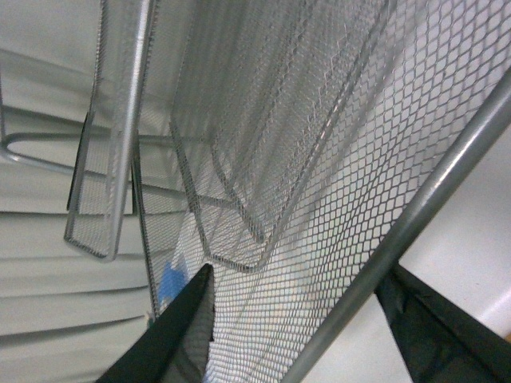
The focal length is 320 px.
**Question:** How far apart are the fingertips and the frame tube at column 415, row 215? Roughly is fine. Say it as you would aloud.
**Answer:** Forty-two millimetres

